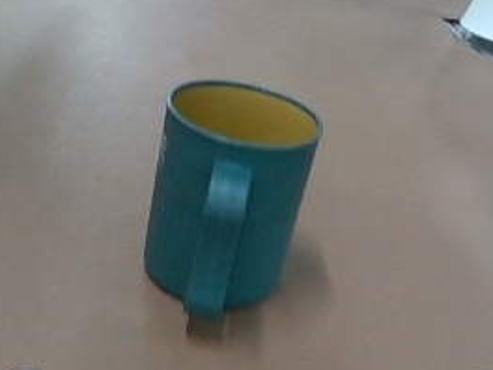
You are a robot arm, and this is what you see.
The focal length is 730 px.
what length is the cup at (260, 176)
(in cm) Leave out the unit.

12

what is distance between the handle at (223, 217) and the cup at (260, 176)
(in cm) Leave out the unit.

3

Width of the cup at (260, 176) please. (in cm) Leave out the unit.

7

